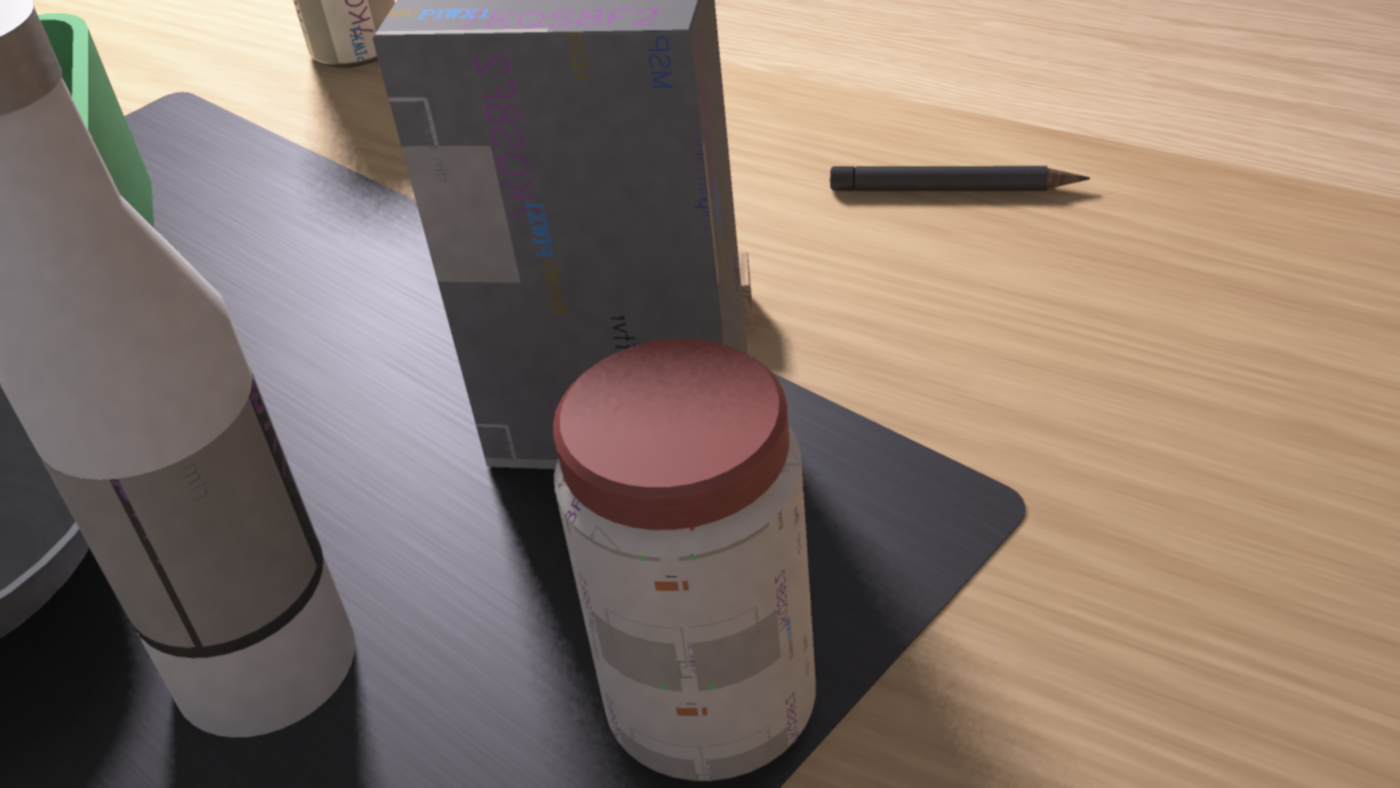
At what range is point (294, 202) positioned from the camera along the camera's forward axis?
27.02 inches

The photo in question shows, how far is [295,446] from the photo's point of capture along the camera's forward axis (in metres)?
0.554

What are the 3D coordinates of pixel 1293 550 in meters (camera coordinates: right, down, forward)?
(0.195, 0.051, 0.470)

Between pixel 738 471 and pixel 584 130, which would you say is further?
pixel 584 130

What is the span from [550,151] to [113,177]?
270 mm

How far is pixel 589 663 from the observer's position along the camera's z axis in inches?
18.17

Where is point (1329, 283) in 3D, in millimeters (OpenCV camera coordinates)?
(251, -44, 571)

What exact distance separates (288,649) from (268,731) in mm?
34

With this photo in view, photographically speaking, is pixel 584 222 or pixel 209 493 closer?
pixel 209 493

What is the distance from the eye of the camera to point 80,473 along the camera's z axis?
0.377 meters

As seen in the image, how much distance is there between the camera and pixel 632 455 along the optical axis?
0.353m

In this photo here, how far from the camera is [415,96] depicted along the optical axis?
430 mm

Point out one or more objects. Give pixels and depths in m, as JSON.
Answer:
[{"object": "marker", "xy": [949, 178], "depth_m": 0.636}, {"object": "box", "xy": [564, 190], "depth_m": 0.445}]

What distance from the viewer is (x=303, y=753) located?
446 millimetres

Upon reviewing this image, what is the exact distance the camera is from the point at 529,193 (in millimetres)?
448

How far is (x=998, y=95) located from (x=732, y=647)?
158.5cm

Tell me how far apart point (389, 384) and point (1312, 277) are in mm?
373

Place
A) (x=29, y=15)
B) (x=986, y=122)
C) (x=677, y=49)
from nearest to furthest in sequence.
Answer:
(x=29, y=15) < (x=677, y=49) < (x=986, y=122)
